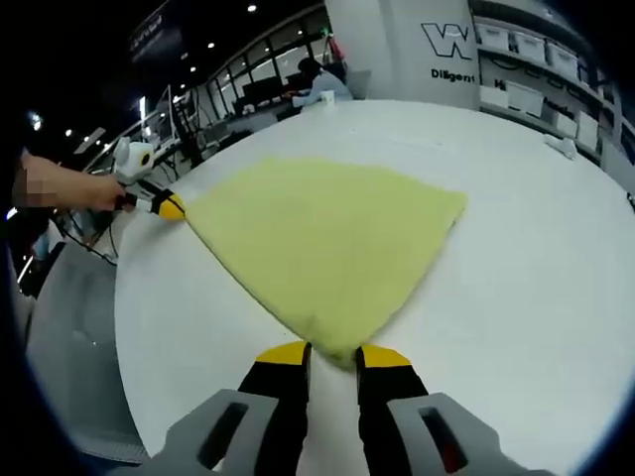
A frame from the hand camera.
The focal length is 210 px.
depth check: pixel [350, 252] beyond pixel [278, 216]?
[1] Yes [2] No

2

Depth-wise, which is further back, pixel [174, 195] or pixel [314, 115]?
[1] pixel [314, 115] [2] pixel [174, 195]

1

Estimate how far from the lens pixel [482, 160] is.
[1] 26.1 cm [2] 37.2 cm [3] 53.1 cm

1

Report the depth value at pixel [343, 117].
[1] 87.3 cm [2] 58.4 cm [3] 26.1 cm [4] 39.0 cm

2

I need to know: is pixel [501, 212] over 30 cm from the camera?
[1] No [2] Yes

1

